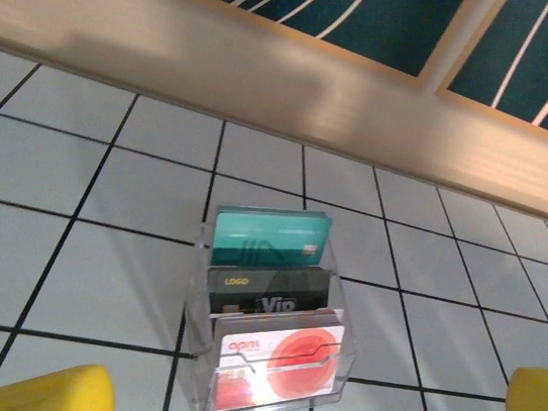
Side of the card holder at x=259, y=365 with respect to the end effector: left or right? Left, that's it.
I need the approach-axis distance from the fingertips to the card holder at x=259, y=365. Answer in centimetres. It's 12.2 cm.
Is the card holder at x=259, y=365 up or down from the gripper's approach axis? You'd move down.
